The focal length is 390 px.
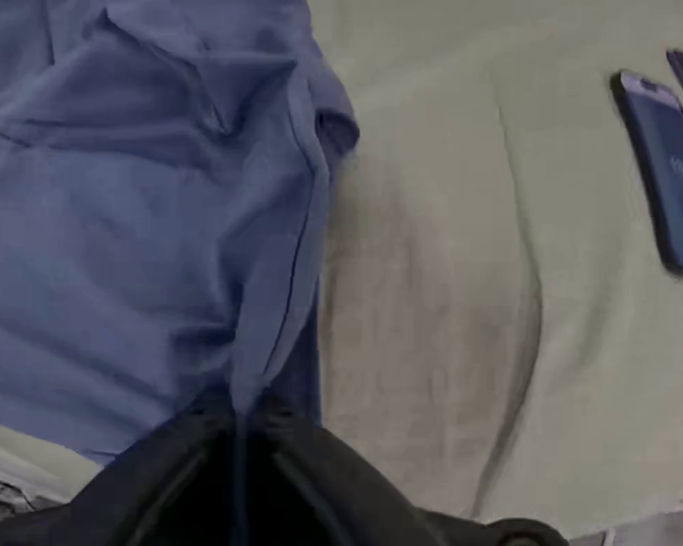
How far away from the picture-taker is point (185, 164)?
16.3 centimetres

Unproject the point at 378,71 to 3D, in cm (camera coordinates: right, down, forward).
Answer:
(2.4, -10.6, 19.4)

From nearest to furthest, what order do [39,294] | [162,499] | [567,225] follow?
[162,499] → [39,294] → [567,225]

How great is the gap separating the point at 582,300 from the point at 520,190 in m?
0.059

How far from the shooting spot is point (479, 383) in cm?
15.1

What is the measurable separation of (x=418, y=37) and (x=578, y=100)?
0.354ft

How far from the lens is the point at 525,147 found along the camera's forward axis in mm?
188

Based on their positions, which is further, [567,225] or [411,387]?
[567,225]

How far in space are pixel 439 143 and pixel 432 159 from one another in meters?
0.011

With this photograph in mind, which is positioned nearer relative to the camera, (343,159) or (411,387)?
(411,387)

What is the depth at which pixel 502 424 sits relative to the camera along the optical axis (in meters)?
0.149

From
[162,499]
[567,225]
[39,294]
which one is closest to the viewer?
[162,499]

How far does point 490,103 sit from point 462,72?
2.5cm

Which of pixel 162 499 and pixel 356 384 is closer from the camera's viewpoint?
pixel 162 499

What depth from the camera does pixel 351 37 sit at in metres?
0.202

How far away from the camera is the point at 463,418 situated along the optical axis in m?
0.148

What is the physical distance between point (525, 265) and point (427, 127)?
0.080 metres

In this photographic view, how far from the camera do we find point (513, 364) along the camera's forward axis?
0.154m

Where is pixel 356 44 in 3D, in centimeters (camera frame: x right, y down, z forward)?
(1.4, -12.8, 20.0)

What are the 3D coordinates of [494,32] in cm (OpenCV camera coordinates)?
(10.9, -14.9, 21.7)

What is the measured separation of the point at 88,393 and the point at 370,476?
4.67 inches

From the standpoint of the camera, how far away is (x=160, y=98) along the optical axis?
0.159 metres

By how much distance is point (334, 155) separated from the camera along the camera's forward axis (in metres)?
0.170
